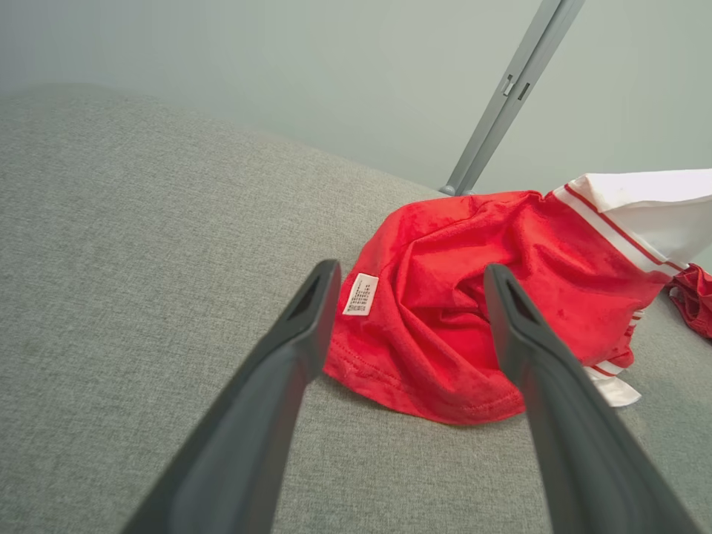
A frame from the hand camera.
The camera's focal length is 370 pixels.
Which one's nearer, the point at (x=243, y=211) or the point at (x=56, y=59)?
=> point at (x=243, y=211)
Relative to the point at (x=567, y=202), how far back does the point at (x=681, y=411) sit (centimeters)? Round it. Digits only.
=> 5
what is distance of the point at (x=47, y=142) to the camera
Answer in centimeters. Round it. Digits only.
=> 31
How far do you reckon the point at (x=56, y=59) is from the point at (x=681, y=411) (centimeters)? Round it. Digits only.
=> 105
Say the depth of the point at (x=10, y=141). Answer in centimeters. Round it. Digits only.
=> 30
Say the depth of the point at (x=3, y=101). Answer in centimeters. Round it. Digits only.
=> 34
